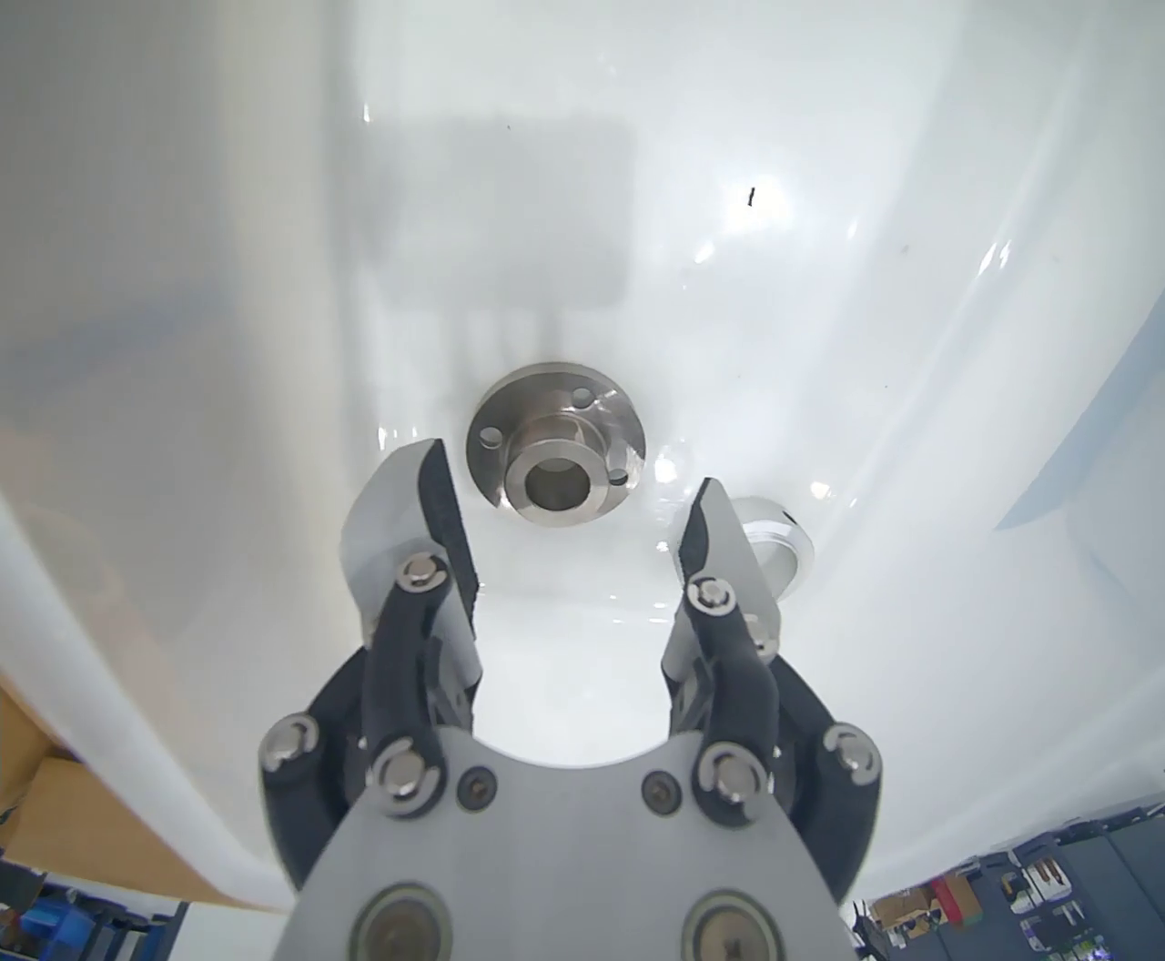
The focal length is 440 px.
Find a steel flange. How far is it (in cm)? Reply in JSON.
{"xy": [555, 448], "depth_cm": 11.6}
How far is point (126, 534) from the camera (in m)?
0.086
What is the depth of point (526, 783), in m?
0.059
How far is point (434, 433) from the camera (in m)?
0.139
